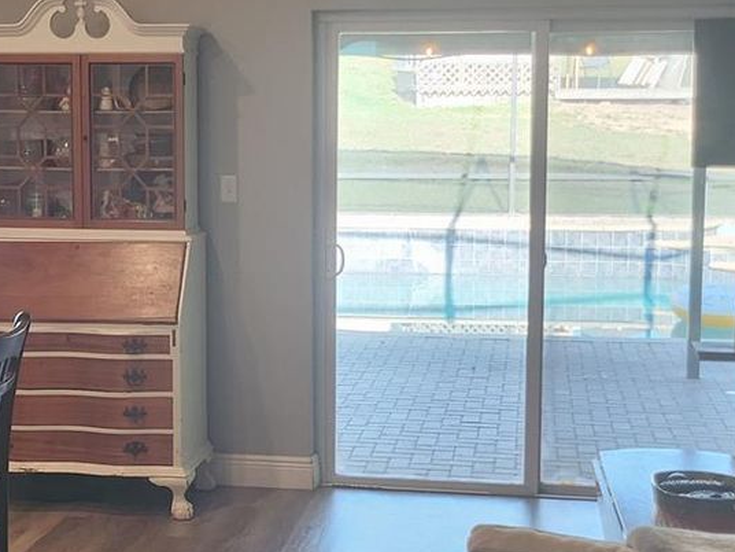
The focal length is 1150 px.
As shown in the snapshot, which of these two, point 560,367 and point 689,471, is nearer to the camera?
point 689,471

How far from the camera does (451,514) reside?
182 inches

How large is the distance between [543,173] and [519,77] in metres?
0.41

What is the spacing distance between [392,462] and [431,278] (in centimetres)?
81

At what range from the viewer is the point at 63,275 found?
451 centimetres

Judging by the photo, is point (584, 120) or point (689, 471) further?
point (584, 120)

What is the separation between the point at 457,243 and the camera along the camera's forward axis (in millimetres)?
4906

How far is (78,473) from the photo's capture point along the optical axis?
14.7ft

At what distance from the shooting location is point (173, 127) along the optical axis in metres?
4.58

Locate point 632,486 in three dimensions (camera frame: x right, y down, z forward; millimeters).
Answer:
(788, 628, 3531)

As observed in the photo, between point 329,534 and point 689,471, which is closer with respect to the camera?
point 689,471

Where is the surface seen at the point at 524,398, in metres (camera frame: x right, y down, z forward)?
(0.66, 0.52, 4.97)

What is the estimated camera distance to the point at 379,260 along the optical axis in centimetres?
496

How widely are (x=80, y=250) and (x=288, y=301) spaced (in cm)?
90

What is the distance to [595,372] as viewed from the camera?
16.3ft

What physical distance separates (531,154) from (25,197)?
2.10m

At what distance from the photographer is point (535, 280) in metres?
4.85

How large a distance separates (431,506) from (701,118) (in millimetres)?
1860

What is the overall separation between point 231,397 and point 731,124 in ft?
7.54

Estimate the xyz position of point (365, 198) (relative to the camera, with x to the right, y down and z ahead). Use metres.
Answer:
(-0.01, -0.33, 4.94)

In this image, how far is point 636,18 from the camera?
4.71 meters
